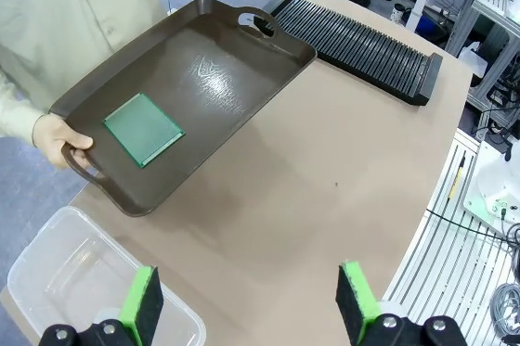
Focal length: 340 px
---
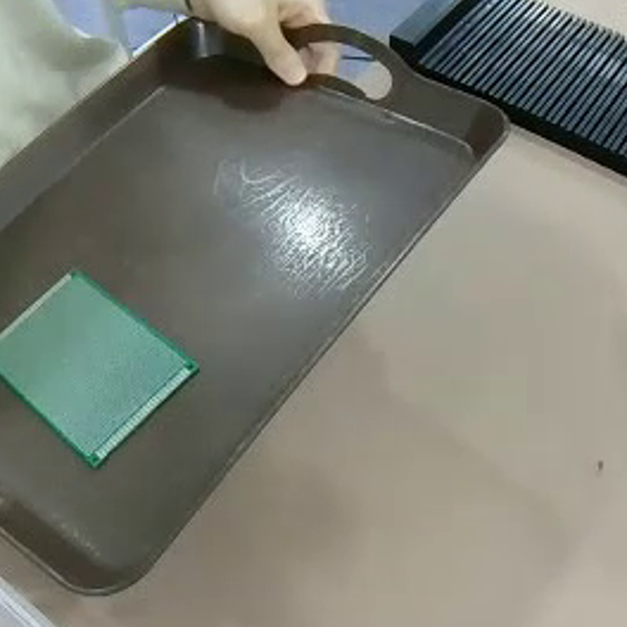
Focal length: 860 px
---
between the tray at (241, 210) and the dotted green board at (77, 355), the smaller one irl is the dotted green board.
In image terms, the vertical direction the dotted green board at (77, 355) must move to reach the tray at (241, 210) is up.
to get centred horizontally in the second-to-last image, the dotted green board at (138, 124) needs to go right.
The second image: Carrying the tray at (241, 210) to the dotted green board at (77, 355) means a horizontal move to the left in the frame.
